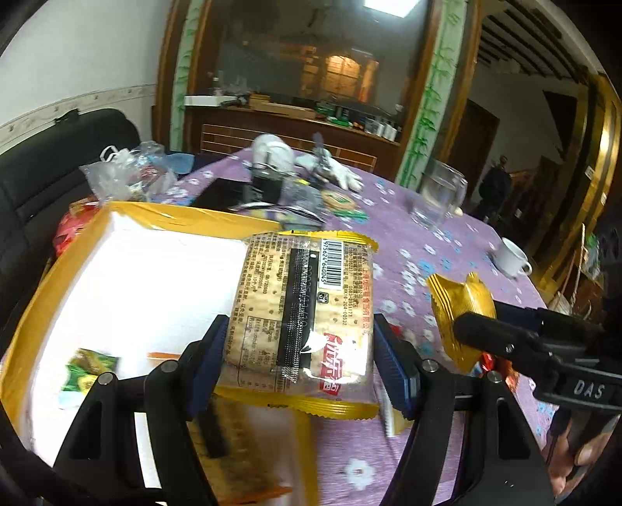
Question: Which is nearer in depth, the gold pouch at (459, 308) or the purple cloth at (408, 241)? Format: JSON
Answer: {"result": "gold pouch"}

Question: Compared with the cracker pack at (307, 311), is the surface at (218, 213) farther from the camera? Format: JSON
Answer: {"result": true}

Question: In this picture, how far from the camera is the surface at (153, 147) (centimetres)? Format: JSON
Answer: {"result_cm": 90.7}

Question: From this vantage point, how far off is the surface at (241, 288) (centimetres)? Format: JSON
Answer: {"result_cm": 11.3}

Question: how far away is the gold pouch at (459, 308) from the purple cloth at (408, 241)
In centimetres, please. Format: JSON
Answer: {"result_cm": 32.1}

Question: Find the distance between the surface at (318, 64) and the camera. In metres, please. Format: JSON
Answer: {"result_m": 1.050}

